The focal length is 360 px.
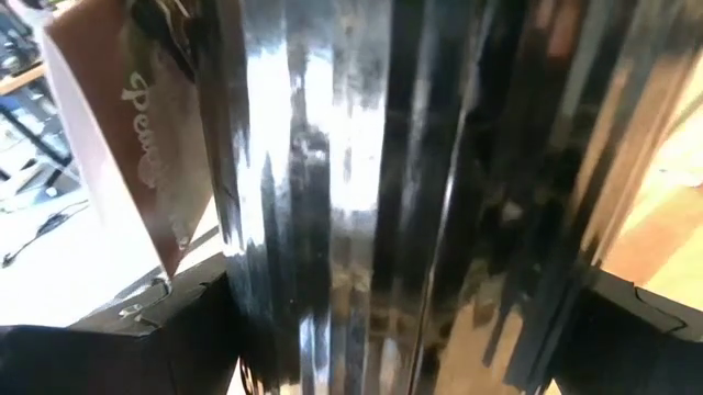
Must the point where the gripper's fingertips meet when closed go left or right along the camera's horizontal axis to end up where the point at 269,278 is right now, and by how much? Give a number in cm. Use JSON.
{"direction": "left", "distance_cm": 2.6}

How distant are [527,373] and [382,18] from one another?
0.230 ft

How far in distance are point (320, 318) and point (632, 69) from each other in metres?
0.06

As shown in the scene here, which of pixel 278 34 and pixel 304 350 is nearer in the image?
pixel 278 34

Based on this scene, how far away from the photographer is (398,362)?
64 millimetres

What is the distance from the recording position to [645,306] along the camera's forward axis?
0.07 meters

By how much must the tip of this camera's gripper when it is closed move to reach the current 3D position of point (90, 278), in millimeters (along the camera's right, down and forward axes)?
(-1462, 409, 1832)

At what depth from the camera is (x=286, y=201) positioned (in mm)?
57

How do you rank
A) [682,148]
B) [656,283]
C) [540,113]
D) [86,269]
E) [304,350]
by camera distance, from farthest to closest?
[86,269] > [682,148] > [656,283] > [304,350] > [540,113]

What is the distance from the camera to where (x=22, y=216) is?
2735mm

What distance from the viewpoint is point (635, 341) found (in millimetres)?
62

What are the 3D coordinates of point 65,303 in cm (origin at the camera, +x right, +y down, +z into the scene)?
(-152.4, 54.4, 185.8)

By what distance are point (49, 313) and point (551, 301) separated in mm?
2474

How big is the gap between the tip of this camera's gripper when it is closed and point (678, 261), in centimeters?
34.5

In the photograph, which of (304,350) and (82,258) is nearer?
(304,350)

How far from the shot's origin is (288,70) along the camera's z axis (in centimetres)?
4.8

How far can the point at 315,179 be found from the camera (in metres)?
0.05

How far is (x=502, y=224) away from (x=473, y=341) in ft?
0.08

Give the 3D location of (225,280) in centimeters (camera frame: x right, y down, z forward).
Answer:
(-2.9, 1.8, 8.0)

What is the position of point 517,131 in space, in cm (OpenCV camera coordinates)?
(2.2, -0.9, 4.7)

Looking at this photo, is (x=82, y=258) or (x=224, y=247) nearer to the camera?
(x=224, y=247)

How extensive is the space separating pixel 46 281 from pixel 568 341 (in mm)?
2725

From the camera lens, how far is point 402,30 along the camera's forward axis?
0.137 feet

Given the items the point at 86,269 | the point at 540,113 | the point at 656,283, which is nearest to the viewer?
the point at 540,113

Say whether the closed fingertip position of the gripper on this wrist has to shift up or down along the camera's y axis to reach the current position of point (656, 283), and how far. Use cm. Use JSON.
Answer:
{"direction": "down", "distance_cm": 5.4}

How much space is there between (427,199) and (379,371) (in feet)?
0.12

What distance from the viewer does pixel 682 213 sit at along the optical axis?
0.34m
